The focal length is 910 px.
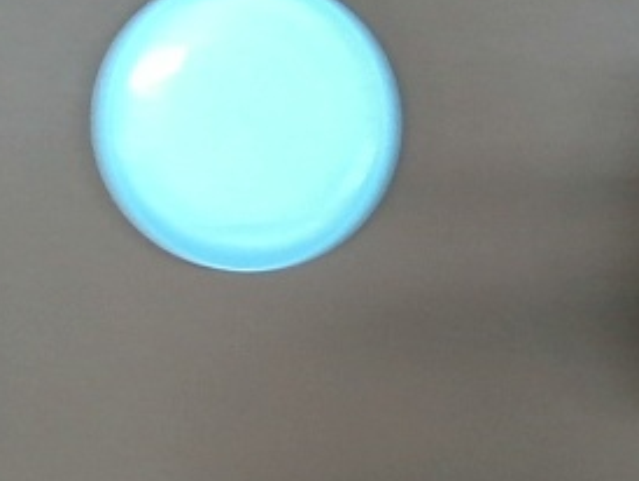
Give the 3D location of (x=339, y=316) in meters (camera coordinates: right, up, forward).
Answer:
(0.013, -0.051, 0.605)

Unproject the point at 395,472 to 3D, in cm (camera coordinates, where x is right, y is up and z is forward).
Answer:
(5.2, -16.0, 62.4)

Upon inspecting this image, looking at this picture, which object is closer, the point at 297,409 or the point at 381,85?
the point at 381,85

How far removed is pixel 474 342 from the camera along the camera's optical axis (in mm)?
614

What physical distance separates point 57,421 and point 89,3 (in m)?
0.272

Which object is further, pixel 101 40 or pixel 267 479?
pixel 267 479

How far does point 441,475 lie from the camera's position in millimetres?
626

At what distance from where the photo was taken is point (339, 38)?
1.865 feet

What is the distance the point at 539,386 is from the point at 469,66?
0.223 meters

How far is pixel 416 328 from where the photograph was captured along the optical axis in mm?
610

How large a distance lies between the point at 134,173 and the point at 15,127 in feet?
0.263

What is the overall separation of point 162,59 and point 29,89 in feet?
0.283

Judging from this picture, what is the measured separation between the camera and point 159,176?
1.900 feet

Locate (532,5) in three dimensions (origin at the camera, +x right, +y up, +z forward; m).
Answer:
(0.138, 0.152, 0.584)

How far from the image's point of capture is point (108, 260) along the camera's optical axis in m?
0.589

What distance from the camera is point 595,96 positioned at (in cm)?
59.5

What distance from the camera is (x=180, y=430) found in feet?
1.997

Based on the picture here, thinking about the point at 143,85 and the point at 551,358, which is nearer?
the point at 143,85

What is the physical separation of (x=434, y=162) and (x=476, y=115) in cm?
4.1

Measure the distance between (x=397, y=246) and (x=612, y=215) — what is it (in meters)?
0.147

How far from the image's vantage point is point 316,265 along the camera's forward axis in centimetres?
59.9
